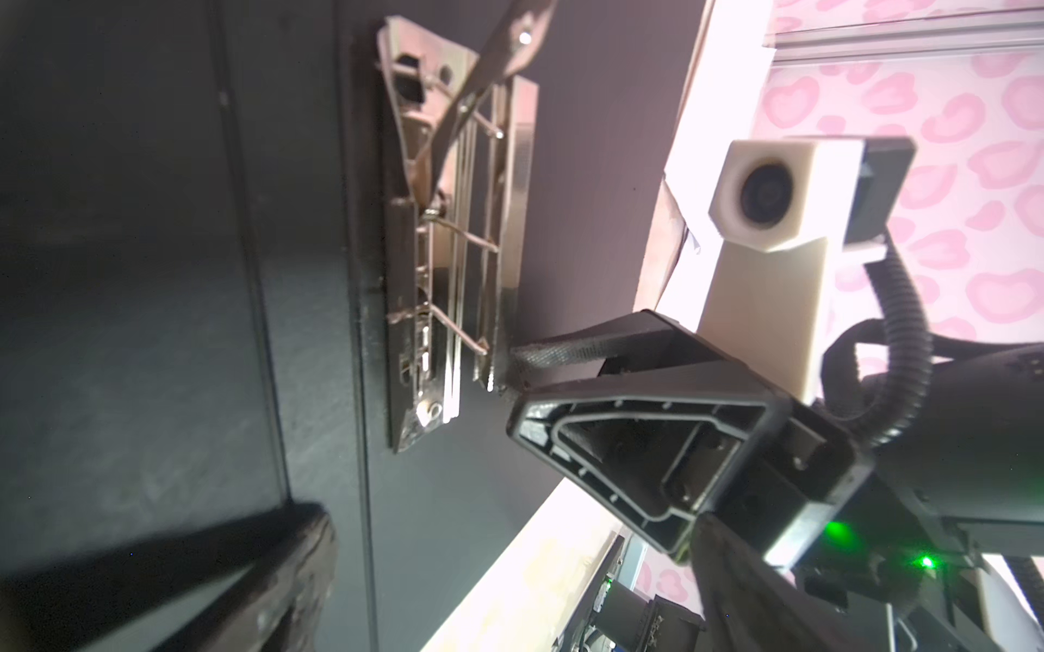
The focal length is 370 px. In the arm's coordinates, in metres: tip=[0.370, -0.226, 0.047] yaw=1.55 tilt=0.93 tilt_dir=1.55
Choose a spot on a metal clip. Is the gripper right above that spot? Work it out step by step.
Metal clip: at (452, 242)
Going straight down, the gripper lands at: (405, 462)
Offset right in the image ≈ 0.023 m
Offset up in the image ≈ 0.061 m
Image right, in the arm's axes = (cos(yaw), sin(yaw)) = (cos(1.55), sin(1.55)) = (0.021, 1.000)
Image up, in the arm's axes = (-sin(yaw), cos(yaw)) = (-1.000, 0.021)
Move = offset right · image right + offset up · image up = 0.023 · (0.021, 1.000) + 0.061 · (-1.000, 0.021) = (-0.061, 0.024) m
Goal = tip + move = (0.370, -0.226) + (-0.061, 0.024) = (0.309, -0.202) m
Distance to move = √((-0.061)² + 0.024²) = 0.066 m
Lined up (within 0.02 m)? 0.066 ≥ 0.02, so no
